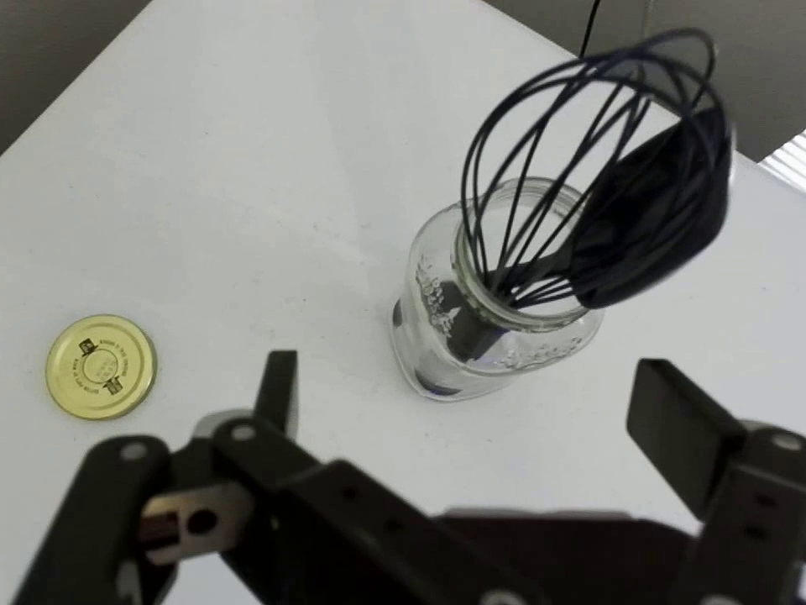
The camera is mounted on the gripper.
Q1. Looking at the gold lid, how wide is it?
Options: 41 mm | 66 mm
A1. 66 mm

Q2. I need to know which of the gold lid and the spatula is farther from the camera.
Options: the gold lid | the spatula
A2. the gold lid

